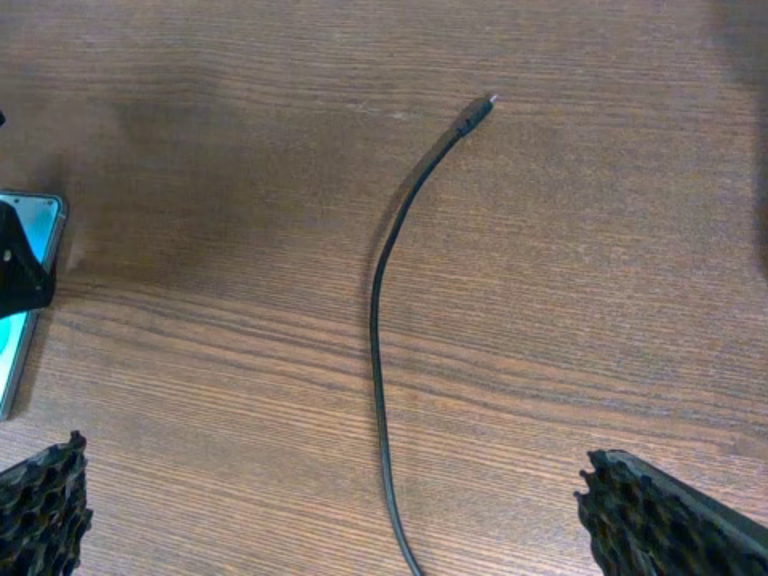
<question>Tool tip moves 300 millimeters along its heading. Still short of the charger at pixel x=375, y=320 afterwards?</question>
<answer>no</answer>
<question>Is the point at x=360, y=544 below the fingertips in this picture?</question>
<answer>yes</answer>
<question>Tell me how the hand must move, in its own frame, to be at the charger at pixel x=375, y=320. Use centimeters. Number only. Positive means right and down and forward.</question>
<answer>[2.0, 6.8, 18.7]</answer>
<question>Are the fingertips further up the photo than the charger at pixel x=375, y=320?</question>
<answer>no</answer>
